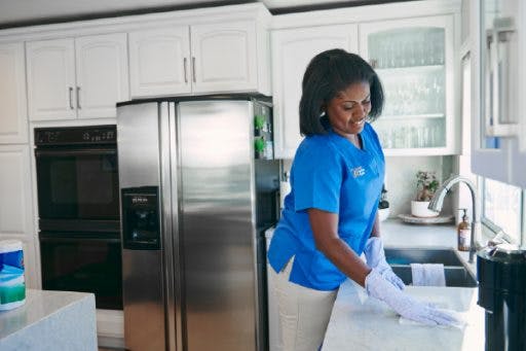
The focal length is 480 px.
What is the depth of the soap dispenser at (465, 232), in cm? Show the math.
Endpoints: (464, 208), (463, 251)
Actual size ≈ 18.5 cm
Size in pixels = √((464 - 463)² + (251 - 208)²) = 43 px
Distance from the camera = focal length × actual size / size in pixels = 480 × 18.5 / 43 = 206.5 cm
